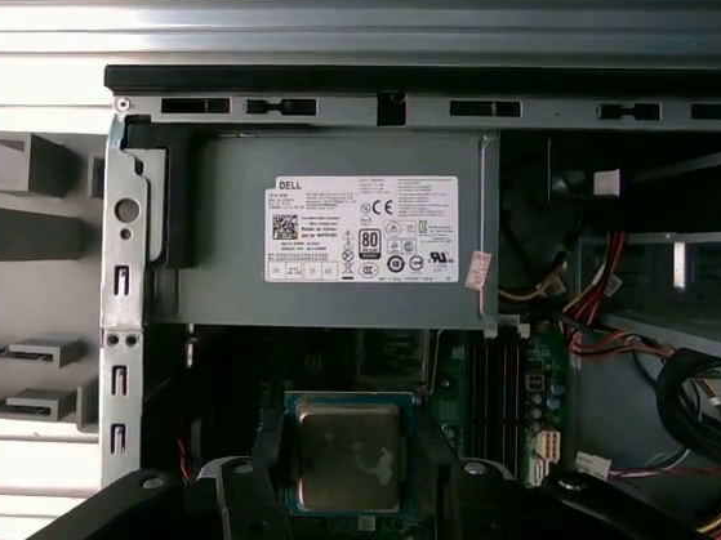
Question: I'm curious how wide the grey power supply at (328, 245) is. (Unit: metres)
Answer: 0.078

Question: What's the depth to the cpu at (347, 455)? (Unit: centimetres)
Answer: 14.7

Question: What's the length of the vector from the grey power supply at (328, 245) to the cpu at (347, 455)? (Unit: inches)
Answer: 3.3

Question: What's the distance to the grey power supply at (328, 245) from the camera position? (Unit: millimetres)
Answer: 206

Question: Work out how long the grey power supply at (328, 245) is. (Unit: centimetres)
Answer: 12.0

